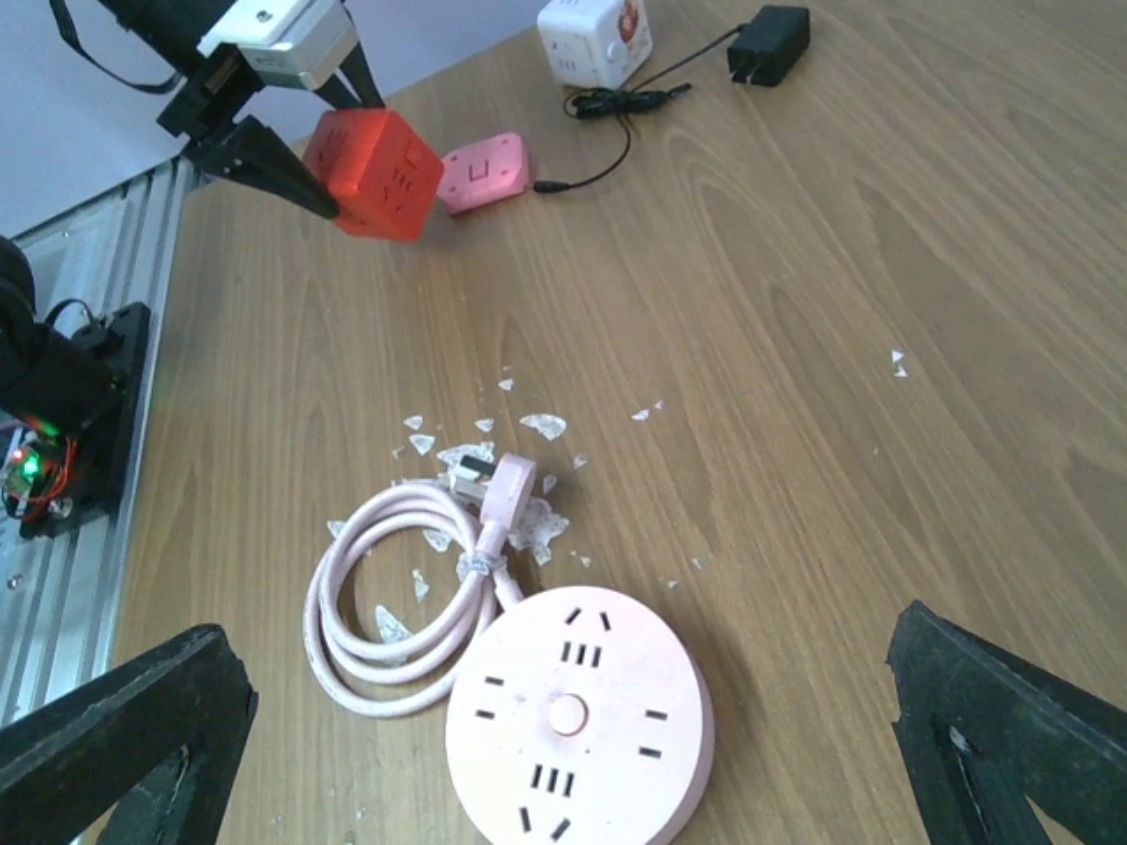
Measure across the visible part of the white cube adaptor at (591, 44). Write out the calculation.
Actual size ~ 8.0 cm
Edges: (545, 44), (652, 44)
Size in the image = 652 - 545 = 107 px
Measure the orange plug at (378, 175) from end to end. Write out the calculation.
Actual size ~ 8.1 cm
Edges: (308, 147), (434, 197)
Size in the image = sqrt((434 - 308)**2 + (197 - 147)**2) = 136 px
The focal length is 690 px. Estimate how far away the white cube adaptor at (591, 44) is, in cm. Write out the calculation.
Depth = focal length * actual size / size in the image = 690 * 8.0 / 107 = 51.6 cm
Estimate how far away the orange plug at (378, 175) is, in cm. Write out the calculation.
Depth = focal length * actual size / size in the image = 690 * 8.1 / 136 = 41.1 cm
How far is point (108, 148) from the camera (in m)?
0.66
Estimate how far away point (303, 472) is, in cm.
40.4
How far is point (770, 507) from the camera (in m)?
0.30
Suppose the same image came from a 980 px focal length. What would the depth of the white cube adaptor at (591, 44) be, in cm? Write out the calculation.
Depth = focal length * actual size / size in the image = 980 * 8.0 / 107 = 73.3 cm
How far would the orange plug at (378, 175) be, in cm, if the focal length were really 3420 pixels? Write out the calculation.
Depth = focal length * actual size / size in the image = 3420 * 8.1 / 136 = 203.7 cm
